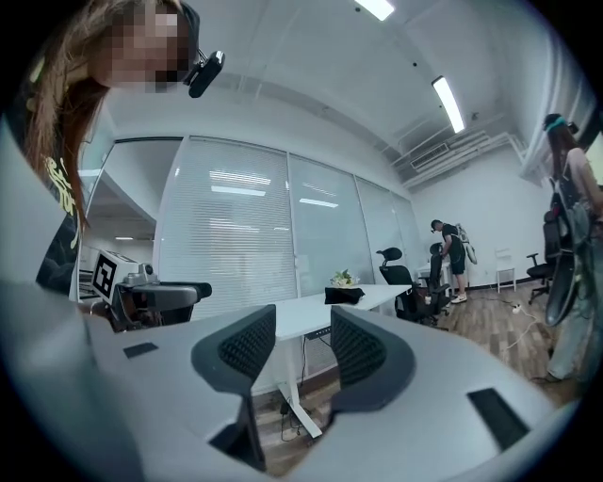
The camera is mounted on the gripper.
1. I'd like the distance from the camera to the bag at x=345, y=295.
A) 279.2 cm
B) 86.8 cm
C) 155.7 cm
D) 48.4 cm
B) 86.8 cm
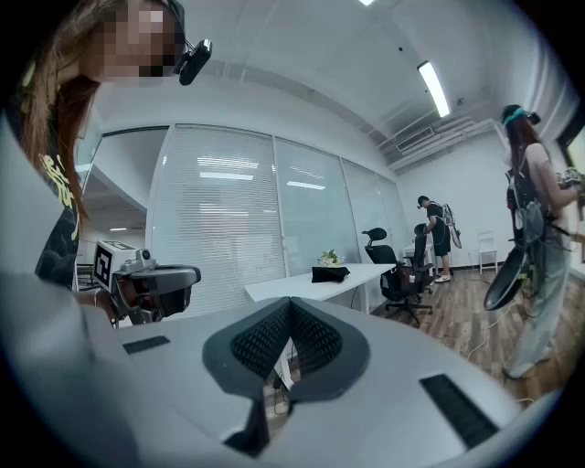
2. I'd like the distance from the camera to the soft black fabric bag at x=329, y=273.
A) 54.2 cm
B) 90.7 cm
B) 90.7 cm
